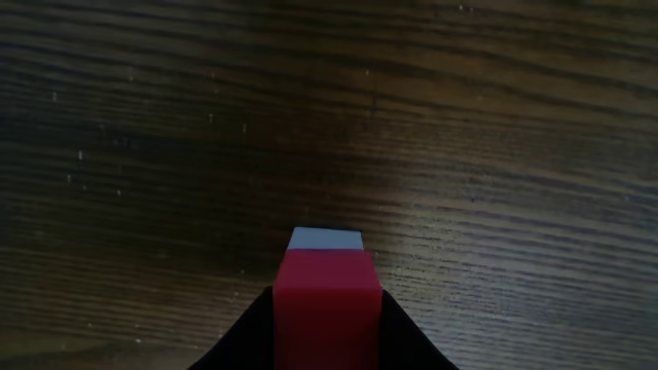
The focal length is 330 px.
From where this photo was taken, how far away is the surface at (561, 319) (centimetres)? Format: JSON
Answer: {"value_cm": 13.5}
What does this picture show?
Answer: It shows a red block-like object between black gripper fingers over a dark wood-grain surface.
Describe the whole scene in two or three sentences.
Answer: A dark brown surface with streaky wood grain fills most of the view, with small pale specks scattered across it. At the bottom, a red block-like object sits between two black gripper fingers, with a pale bluish-white patch just beyond it. The lighting is dim.
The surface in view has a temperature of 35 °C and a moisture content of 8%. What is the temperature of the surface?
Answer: The surface's temperature is 35 °C.
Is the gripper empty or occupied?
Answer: Occupied
